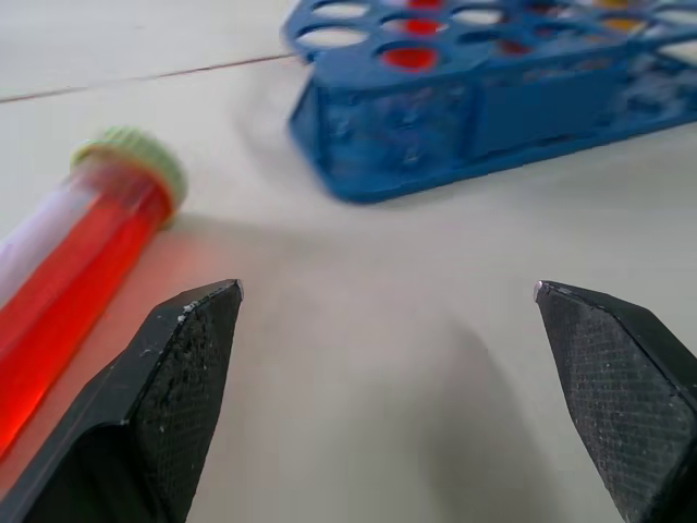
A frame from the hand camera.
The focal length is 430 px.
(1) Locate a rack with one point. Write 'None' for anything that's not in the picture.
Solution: <480, 99>
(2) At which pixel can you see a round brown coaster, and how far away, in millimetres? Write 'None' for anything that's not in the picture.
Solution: None
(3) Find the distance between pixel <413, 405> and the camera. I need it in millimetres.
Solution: 107 millimeters
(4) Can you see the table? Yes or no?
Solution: yes
